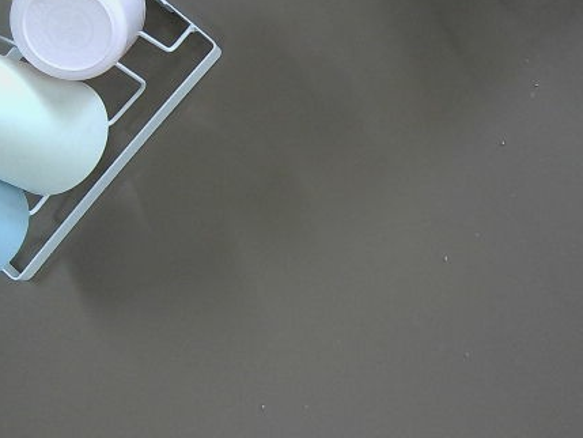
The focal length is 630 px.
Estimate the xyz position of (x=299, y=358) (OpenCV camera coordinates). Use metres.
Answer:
(0.006, 0.096, 0.447)

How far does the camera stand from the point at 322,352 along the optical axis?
1.456 ft

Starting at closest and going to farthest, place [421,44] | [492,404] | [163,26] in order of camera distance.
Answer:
[492,404] → [421,44] → [163,26]

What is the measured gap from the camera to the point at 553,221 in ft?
1.385

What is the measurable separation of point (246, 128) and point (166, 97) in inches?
2.66

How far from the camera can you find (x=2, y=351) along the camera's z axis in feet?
1.604

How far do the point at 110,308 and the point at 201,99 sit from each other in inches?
6.56

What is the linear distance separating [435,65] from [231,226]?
7.45 inches

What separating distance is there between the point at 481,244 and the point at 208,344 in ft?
0.671

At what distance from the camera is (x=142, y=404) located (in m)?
0.465

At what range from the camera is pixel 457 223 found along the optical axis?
435 mm

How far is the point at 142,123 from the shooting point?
1.594ft

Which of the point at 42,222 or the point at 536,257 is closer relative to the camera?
the point at 536,257

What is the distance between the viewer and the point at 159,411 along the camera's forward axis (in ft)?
1.514

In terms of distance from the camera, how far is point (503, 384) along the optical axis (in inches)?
16.48

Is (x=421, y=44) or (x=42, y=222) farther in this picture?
(x=42, y=222)

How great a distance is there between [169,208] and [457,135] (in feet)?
0.712

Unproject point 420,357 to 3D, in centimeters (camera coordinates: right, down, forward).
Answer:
(8.8, 9.4, 43.1)

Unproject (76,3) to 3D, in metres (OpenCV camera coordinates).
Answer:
(-0.110, -0.111, 0.330)

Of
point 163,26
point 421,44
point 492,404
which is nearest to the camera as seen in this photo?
point 492,404

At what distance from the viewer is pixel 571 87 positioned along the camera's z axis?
16.88 inches

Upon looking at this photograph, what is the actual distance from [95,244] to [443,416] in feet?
0.911

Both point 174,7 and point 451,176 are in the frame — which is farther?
point 174,7
